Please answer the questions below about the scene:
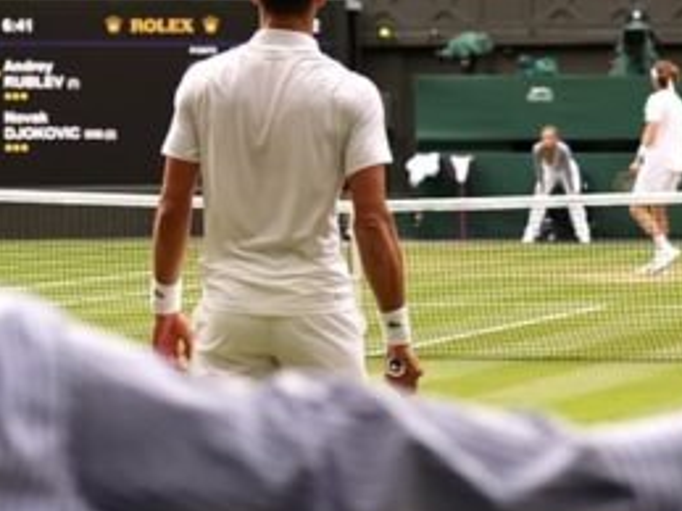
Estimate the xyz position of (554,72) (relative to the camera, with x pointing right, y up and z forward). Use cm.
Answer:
(295, 253, 4452)

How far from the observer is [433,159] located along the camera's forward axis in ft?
147

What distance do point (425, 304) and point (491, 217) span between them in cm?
1469

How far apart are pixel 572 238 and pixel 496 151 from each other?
2.49 m

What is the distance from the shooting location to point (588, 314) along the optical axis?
95.4ft

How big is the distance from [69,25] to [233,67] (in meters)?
31.9

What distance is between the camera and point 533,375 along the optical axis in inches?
909

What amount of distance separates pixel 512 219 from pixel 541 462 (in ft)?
137

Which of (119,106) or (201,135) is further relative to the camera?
(119,106)

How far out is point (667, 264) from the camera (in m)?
34.9

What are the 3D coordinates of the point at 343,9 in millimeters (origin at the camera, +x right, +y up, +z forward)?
(34, 3423, 44754)

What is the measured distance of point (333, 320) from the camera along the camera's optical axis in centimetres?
995

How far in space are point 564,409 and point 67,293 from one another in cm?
1051

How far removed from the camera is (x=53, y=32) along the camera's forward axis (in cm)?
4171

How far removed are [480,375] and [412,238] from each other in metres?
21.5

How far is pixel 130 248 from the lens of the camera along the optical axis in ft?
127

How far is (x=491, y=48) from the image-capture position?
45.4m

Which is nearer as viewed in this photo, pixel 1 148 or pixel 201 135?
pixel 201 135

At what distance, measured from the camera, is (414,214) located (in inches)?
1769

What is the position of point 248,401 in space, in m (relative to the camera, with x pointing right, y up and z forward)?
(-0.10, -0.15, 3.37)
